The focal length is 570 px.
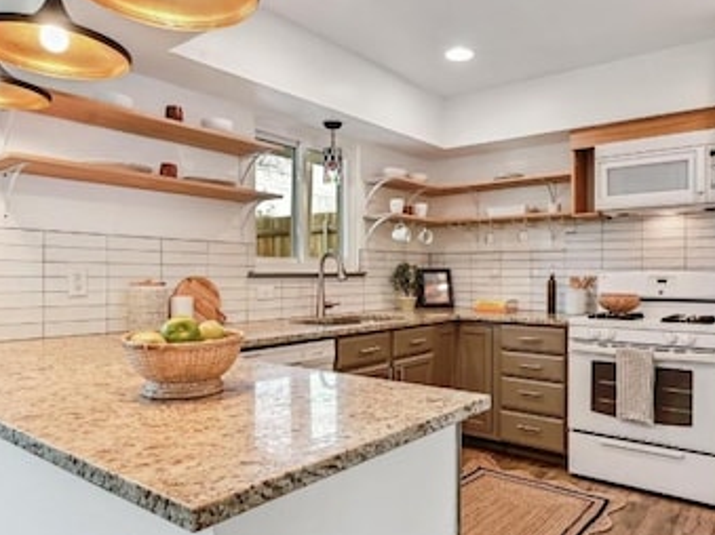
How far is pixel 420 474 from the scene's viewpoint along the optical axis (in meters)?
1.18

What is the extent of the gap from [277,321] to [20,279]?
1386 millimetres

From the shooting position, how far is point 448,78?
3.88m

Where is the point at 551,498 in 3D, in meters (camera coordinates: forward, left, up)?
(2.87, -1.02, -1.20)

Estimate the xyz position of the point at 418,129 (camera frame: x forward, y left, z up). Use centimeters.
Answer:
(402, -45, 98)

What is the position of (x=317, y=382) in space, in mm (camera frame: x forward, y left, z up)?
(1460, 98, -296)

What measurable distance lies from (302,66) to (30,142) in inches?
54.0

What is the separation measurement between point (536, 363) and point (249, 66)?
2345 mm

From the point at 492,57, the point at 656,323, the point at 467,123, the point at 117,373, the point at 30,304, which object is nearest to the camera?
the point at 117,373

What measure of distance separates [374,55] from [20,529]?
10.0 ft

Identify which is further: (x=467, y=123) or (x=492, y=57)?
(x=467, y=123)

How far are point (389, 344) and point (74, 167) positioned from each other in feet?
6.04

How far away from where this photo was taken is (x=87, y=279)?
268 cm

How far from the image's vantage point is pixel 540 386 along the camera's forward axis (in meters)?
3.40

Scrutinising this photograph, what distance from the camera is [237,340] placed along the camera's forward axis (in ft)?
4.28

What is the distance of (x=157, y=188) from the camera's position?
2.87m

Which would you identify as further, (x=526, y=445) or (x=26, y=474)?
(x=526, y=445)

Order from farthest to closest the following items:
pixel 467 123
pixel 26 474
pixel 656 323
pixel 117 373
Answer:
pixel 467 123 > pixel 656 323 > pixel 117 373 > pixel 26 474

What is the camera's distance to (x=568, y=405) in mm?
3254

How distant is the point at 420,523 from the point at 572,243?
10.3 feet

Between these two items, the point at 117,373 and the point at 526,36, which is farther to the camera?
the point at 526,36

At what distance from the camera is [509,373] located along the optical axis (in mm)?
3532

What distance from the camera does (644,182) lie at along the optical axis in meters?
3.28
